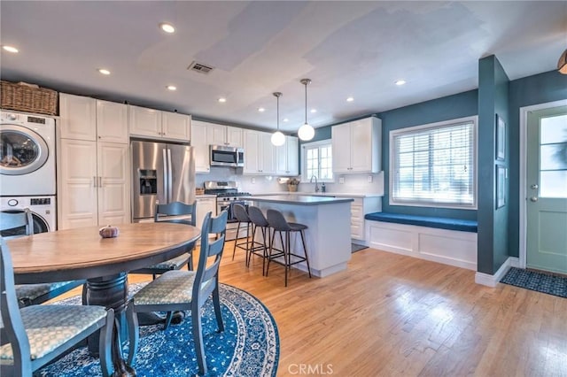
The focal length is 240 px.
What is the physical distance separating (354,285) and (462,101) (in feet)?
10.3

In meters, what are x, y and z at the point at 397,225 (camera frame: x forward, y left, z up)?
(3.96, -1.84, -0.59)

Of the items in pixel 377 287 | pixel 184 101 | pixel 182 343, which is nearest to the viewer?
pixel 182 343

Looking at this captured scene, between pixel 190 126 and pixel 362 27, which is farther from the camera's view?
pixel 190 126

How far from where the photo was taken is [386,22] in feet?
6.65

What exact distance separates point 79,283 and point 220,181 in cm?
356

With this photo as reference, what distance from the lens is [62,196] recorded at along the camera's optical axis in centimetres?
314

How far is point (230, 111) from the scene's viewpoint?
4.49 metres

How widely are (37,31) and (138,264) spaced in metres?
2.29

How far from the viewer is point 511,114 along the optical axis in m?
3.22

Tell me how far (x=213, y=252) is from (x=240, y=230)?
341 cm

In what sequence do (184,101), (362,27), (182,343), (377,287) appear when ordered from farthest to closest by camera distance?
(184,101), (377,287), (362,27), (182,343)

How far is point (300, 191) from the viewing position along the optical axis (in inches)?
248

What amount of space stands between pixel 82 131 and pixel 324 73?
10.8 ft

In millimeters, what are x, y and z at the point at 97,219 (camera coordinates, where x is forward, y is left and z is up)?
(3416, 2605, -427)

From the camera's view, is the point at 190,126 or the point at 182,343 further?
the point at 190,126

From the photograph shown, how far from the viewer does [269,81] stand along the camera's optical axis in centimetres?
317

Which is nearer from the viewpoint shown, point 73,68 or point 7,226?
point 7,226

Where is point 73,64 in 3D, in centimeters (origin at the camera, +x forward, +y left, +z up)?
(263, 226, 134)

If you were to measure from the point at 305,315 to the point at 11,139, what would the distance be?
3.73m

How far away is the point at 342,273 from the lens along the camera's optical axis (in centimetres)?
310

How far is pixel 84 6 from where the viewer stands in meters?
1.78

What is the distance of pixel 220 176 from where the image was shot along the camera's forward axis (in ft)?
17.3
